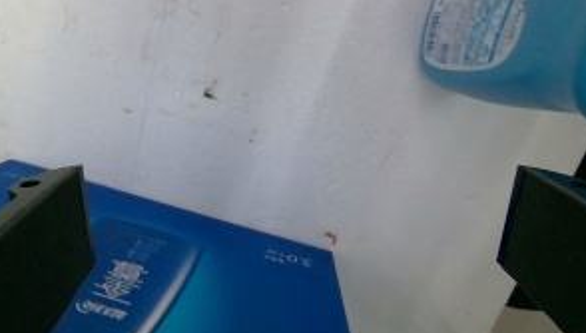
Which has the lower depth value, the point at x=108, y=288 or the blue bottle near x=555, y=22?
A. the blue bottle near x=555, y=22 B. the point at x=108, y=288
A
Say which is more distant from the camera: the point at x=539, y=184 or the point at x=156, y=230.
A. the point at x=156, y=230 B. the point at x=539, y=184
A
Say how far the point at x=114, y=56 is from the blue bottle near x=555, y=22.
A. 2.0 inches B. 20.8 inches C. 9.5 inches D. 4.4 inches
C
Estimate the distance between the camera and the point at x=114, y=56.
A. 5.9 inches B. 10.9 inches
B
How far is the point at x=347, y=224 from me, looking through this camera?
A. 25.2 inches B. 12.5 inches
B
